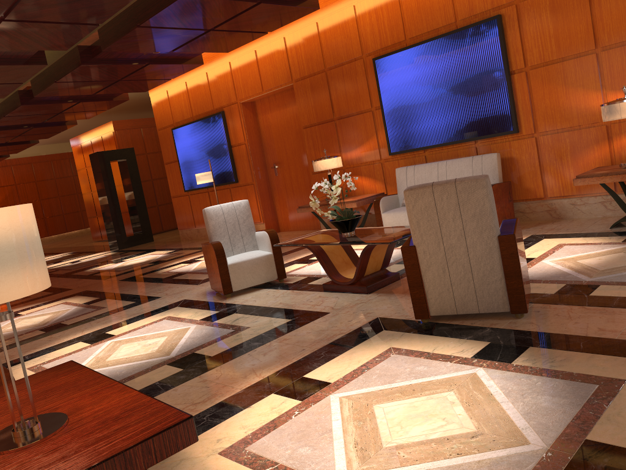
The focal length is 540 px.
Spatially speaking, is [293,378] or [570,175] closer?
[293,378]

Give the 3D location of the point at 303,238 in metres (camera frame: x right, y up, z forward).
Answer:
(-0.10, -0.26, 5.54)

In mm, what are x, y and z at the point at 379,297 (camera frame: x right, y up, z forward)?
(570, -719, 4652)

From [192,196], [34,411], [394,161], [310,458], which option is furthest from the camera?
[192,196]

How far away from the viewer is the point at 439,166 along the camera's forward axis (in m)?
7.32

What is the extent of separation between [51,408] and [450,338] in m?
2.30

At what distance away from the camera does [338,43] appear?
8.47 meters

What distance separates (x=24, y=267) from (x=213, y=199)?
398 inches

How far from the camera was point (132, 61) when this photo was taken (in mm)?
8552

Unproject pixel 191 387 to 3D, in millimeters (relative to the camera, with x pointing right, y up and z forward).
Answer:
(-761, -1087, 3380)

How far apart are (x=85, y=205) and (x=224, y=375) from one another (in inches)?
642

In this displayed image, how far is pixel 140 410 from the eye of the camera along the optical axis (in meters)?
1.79

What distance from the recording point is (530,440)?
213 centimetres

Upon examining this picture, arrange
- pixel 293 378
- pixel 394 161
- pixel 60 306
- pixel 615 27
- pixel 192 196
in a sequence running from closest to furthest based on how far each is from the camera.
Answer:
pixel 293 378 < pixel 615 27 < pixel 60 306 < pixel 394 161 < pixel 192 196

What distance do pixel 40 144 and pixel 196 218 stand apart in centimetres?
1449

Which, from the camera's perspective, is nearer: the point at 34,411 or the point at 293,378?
the point at 34,411

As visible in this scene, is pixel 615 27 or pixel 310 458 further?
pixel 615 27

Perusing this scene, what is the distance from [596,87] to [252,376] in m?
5.05

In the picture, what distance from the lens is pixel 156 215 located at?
16465 millimetres

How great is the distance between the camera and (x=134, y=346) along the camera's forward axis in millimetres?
4549

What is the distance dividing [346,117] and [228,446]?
6.72 m

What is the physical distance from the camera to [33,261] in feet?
5.56

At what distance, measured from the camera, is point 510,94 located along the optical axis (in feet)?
21.9
